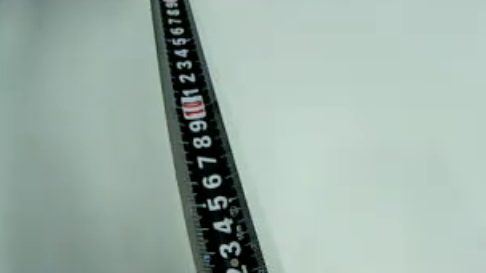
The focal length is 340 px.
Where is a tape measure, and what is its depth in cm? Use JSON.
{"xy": [224, 241], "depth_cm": 13.1}
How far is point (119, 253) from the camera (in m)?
0.136
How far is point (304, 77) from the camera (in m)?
0.181
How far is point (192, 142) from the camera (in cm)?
15.5
